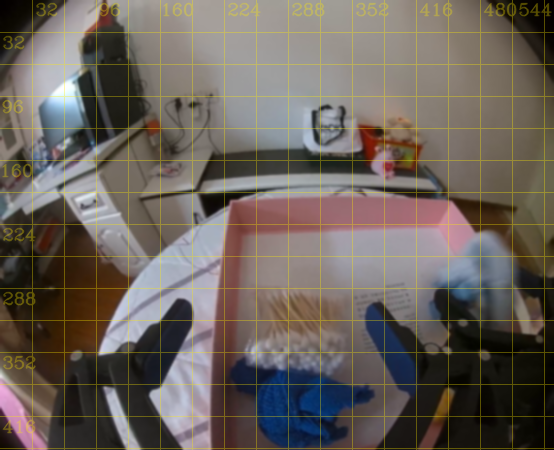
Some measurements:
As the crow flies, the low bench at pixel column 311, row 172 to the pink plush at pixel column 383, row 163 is 39.2 cm.
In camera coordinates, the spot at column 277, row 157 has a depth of 118.9 cm.
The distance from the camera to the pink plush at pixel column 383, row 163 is 99.8 cm.
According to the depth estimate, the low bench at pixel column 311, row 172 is 107.2 cm from the camera.
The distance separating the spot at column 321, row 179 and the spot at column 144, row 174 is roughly 95.4 cm.
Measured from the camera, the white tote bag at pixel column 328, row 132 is 101.0 cm away.
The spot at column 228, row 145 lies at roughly 118.0 cm from the camera.
